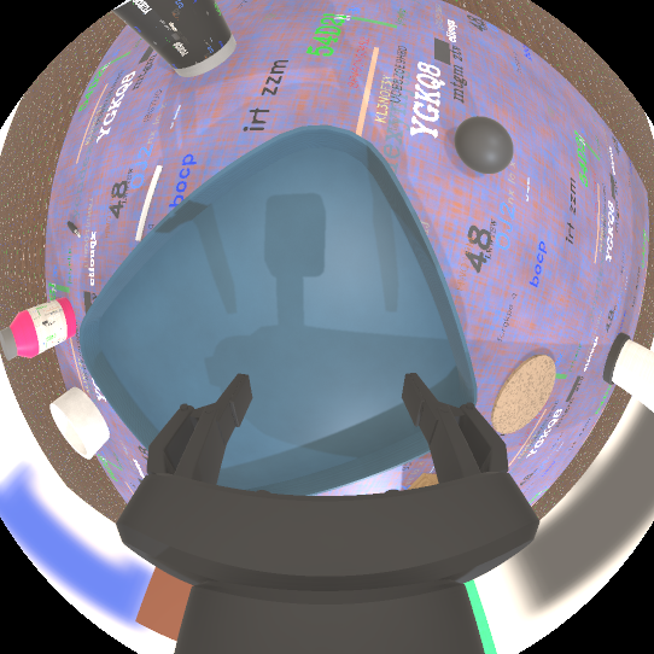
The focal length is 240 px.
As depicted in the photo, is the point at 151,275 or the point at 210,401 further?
the point at 210,401

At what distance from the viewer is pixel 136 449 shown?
214 millimetres

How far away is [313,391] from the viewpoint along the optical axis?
0.572ft

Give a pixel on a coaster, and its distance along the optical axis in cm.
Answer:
(524, 393), 18.1 cm

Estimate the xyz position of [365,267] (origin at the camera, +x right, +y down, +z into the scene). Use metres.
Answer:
(0.024, -0.038, 0.147)

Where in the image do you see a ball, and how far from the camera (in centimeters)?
[484, 145], 8.9 centimeters

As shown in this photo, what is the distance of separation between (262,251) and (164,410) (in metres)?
0.181

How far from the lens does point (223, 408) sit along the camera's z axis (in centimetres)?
10.5

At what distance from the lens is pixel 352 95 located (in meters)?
0.110

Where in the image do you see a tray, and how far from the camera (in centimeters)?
[287,311], 15.5 centimeters

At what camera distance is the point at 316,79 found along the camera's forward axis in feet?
0.341

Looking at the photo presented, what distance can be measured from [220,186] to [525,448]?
1.441 feet

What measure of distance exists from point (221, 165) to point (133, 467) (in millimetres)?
408

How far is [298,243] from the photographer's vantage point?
14.2cm

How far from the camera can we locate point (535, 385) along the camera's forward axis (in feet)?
0.588

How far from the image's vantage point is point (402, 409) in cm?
18.1

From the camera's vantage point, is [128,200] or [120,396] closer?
[128,200]

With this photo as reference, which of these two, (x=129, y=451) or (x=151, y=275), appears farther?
(x=129, y=451)

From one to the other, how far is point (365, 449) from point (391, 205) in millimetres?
198

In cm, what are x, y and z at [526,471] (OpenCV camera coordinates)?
(33.0, 24.1, 24.1)
